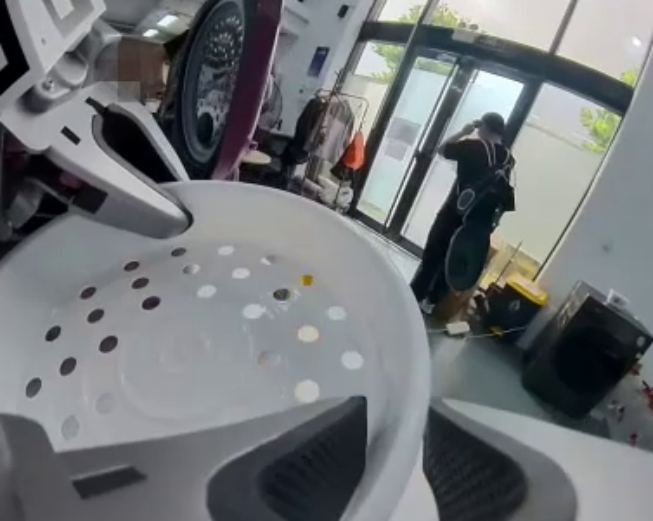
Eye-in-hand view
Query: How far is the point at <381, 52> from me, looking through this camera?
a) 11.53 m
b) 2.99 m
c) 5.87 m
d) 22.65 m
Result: b
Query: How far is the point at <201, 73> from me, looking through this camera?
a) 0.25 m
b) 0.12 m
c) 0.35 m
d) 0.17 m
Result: c
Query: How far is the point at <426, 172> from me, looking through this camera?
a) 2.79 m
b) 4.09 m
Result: a
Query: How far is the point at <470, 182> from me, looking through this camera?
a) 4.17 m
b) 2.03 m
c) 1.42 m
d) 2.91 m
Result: c
